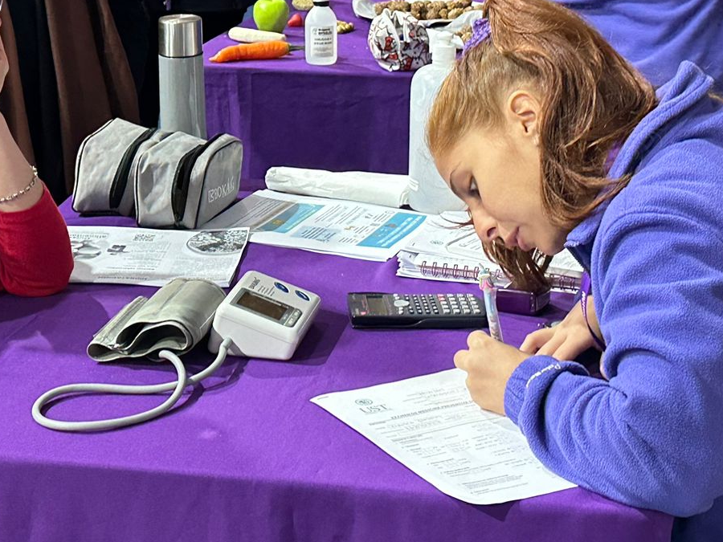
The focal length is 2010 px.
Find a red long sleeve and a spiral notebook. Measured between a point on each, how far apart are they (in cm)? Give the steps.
Red long sleeve: at (15, 246), depth ≈ 233.4 cm
Spiral notebook: at (468, 256), depth ≈ 242.7 cm
Offset across the image ≈ 53.6 cm
Depth offset = 242.7 − 233.4 = 9.3 cm
Total distance = √(offset across the image² + depth offset²) = √(53.6² + 9.3²) = 54.4 cm
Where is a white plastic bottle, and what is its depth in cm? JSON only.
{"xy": [420, 108], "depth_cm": 272.8}
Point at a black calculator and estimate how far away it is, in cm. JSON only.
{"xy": [415, 310], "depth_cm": 224.2}
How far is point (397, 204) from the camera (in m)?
2.668
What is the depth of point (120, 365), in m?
2.154
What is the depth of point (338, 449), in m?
1.967
